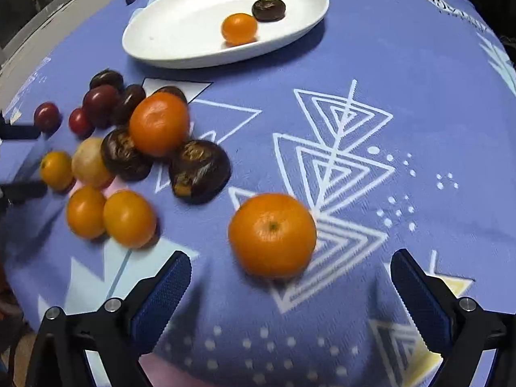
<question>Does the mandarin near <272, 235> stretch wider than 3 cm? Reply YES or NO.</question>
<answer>YES</answer>
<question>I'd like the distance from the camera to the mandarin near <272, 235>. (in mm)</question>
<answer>113</answer>
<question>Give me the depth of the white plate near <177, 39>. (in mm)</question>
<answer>241</answer>
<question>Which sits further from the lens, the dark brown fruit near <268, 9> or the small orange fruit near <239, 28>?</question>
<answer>dark brown fruit</answer>
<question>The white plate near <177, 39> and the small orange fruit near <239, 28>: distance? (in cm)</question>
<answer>9.9</answer>
